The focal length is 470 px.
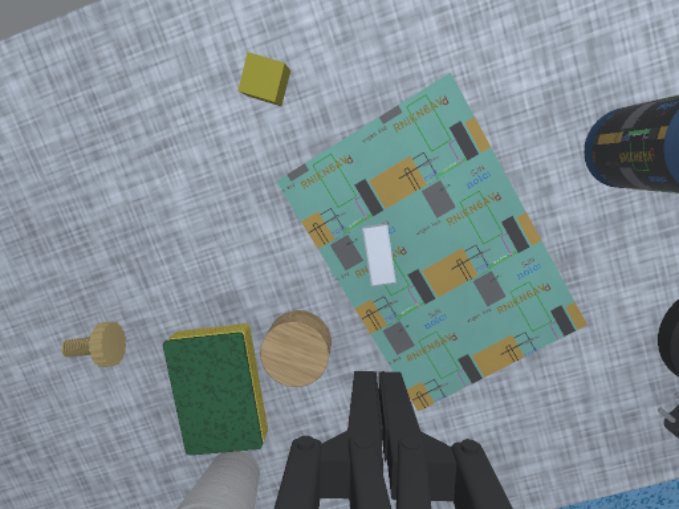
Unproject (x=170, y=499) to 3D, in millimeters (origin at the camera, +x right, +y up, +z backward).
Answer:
(-164, -238, -455)

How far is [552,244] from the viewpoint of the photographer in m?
0.389

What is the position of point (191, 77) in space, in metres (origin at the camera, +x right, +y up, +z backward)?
(-0.120, 0.144, -0.380)

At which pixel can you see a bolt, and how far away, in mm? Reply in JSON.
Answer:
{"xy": [100, 345], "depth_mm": 390}

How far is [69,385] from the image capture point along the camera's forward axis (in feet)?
1.439

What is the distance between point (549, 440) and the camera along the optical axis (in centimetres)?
42.1

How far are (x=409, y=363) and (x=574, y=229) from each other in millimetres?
175

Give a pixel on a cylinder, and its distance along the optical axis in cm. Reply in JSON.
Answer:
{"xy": [296, 349], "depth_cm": 38.3}

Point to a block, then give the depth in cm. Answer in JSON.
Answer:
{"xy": [378, 255], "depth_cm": 35.1}

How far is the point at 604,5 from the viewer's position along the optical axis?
1.159 ft

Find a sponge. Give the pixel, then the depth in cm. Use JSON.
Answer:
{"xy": [216, 389], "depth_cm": 39.9}

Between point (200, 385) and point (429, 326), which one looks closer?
point (429, 326)

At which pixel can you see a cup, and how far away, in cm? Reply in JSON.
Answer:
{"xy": [226, 484], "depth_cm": 38.6}

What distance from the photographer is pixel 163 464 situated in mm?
449

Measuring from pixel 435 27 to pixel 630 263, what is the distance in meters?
0.249

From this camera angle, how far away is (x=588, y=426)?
41.7 centimetres

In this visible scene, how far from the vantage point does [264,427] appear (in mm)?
422

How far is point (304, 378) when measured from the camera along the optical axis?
0.388 meters

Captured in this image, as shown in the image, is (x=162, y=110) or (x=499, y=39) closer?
(x=499, y=39)

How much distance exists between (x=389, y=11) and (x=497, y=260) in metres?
0.210

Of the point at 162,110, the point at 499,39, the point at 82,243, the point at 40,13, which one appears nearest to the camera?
the point at 499,39

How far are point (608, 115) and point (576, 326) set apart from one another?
0.538 feet

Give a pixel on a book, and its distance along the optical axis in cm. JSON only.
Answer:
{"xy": [440, 244], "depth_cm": 36.2}
